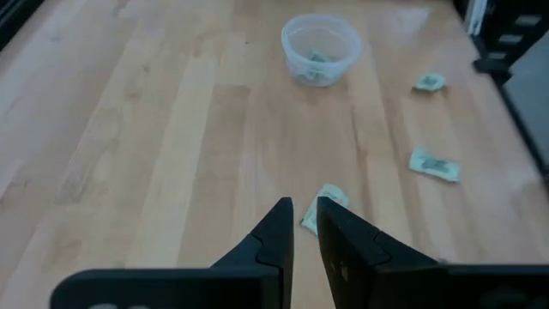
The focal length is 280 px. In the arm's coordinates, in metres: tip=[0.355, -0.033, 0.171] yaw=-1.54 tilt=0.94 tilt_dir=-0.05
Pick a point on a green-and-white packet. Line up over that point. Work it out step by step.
Green-and-white packet: at (425, 164)
Going straight down, the gripper lands at: (268, 282)
Gap right in the picture ~ 0.190 m
Gap up in the picture ~ 0.133 m
Picture right, in the arm's axes = (cos(yaw), sin(yaw)) = (cos(-1.54), sin(-1.54)) = (0.031, -1.000)
Picture up, in the arm's axes = (-sin(yaw), cos(yaw)) = (1.000, 0.031)
Move = gap right * picture right + gap up * picture up = 0.190 * (0.031, -1.000) + 0.133 * (1.000, 0.031) = (0.139, -0.186) m
New position = tip + move = (0.355, -0.033) + (0.139, -0.186) = (0.494, -0.219) m
Distance to move = sqrt(0.139**2 + (-0.186)**2) = 0.232 m
Already lined up (within 0.02 m)? 0.232 >= 0.02, so no
